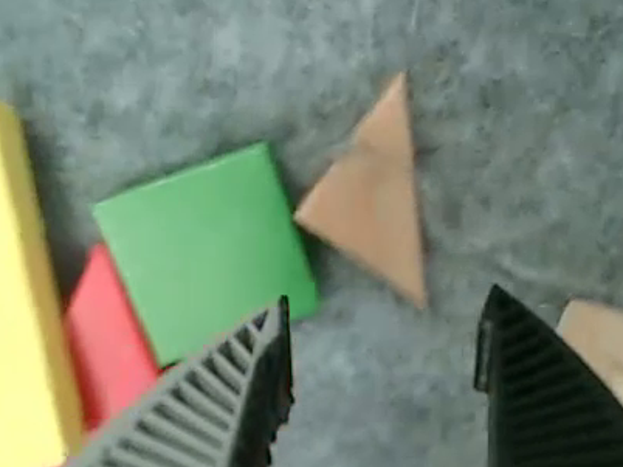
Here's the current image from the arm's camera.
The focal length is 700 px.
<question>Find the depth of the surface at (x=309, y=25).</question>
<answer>142 millimetres.</answer>
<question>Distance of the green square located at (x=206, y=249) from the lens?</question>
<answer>142 millimetres.</answer>
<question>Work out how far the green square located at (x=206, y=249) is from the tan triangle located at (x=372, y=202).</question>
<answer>36 millimetres.</answer>
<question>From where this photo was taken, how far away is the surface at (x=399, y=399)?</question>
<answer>160 millimetres.</answer>
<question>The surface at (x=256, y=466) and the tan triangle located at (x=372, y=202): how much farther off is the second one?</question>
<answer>46 millimetres.</answer>
